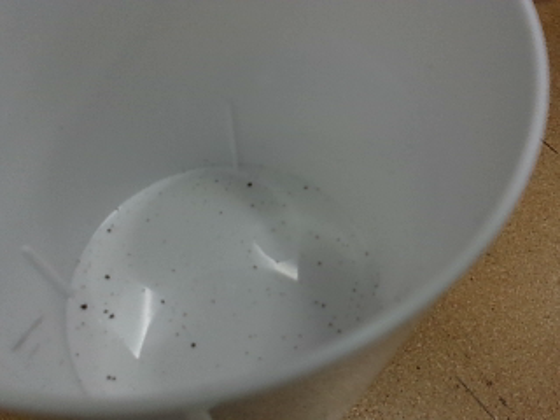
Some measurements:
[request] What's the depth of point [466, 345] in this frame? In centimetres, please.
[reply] 34.2
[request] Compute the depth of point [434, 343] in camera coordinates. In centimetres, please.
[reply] 34.2
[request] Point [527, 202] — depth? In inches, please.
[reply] 15.7
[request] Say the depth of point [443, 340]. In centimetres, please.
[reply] 34.3
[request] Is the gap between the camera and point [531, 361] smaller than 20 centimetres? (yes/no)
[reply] No.
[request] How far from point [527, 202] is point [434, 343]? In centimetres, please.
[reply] 13.6
